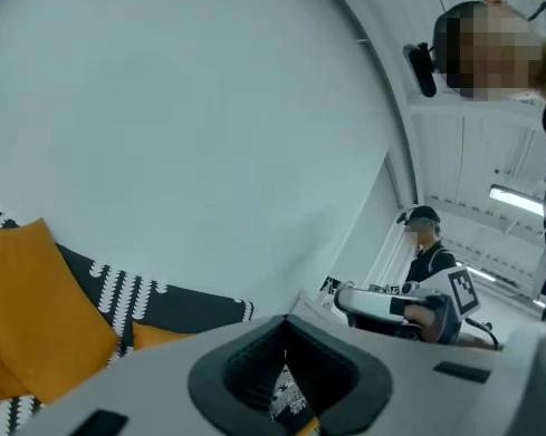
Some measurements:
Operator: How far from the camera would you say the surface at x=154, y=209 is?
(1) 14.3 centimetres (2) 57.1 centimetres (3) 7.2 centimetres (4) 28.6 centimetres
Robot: (2)
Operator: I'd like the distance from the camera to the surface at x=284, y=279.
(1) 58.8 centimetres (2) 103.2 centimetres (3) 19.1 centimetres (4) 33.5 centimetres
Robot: (2)
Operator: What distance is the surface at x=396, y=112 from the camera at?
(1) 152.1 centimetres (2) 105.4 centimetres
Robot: (1)
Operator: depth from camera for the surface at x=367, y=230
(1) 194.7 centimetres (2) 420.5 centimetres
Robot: (1)
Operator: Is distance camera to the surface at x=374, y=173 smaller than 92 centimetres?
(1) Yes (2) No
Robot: (2)
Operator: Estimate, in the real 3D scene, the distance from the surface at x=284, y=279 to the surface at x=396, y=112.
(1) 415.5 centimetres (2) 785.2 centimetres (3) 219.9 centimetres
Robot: (3)
